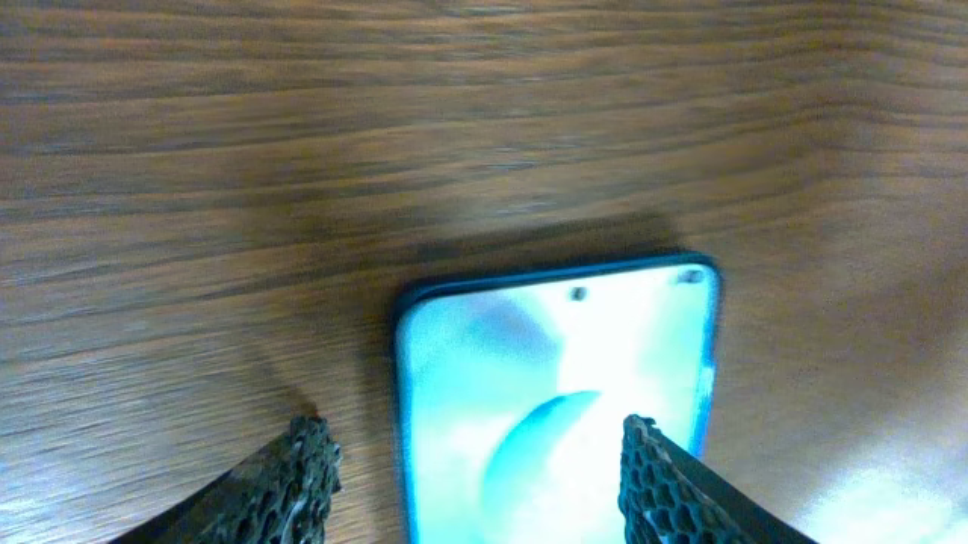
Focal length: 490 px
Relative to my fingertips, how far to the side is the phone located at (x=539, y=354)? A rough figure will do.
right 0.01 m
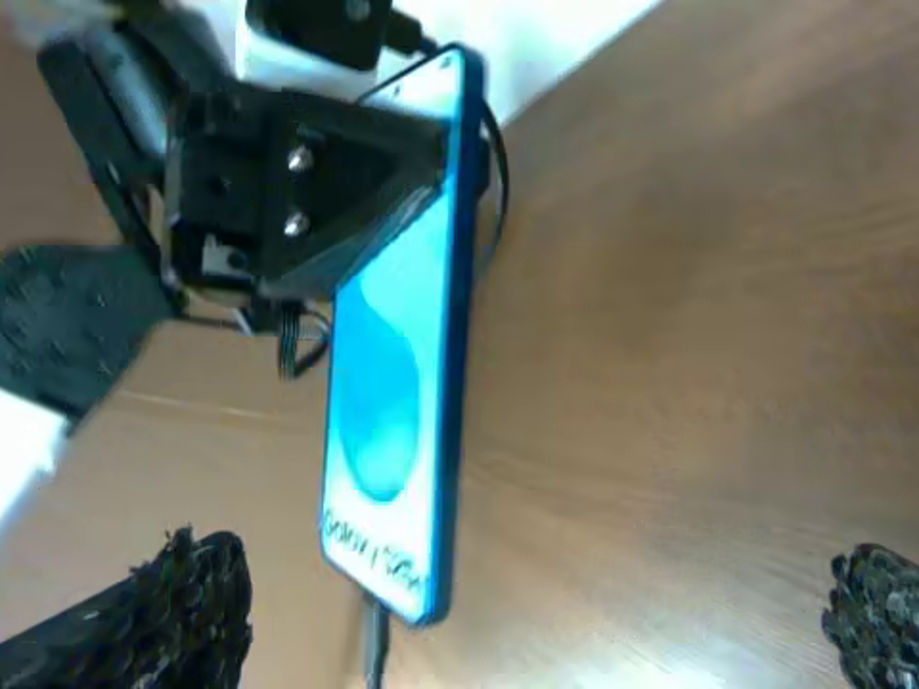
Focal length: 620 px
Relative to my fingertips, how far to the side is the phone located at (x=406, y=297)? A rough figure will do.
left 0.04 m
